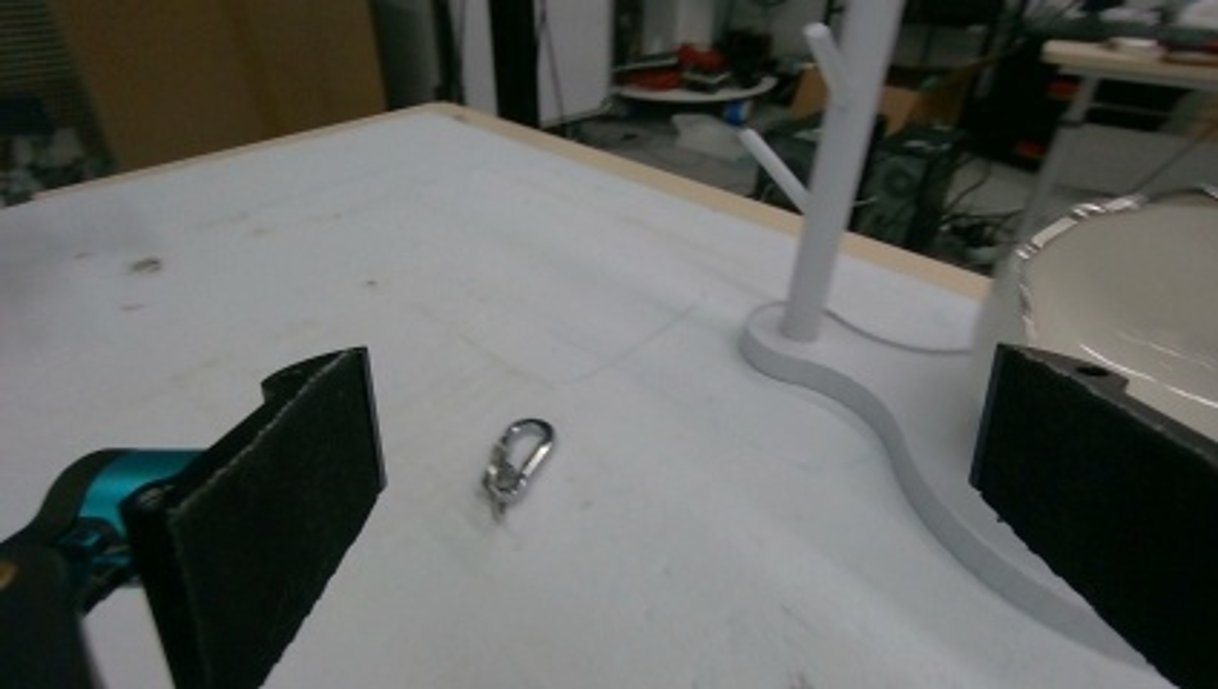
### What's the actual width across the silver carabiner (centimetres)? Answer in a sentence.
Side to side, the width of the silver carabiner is about 2.0 cm.

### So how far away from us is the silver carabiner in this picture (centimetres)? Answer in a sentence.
The silver carabiner lies at roughly 25.7 cm from the camera.

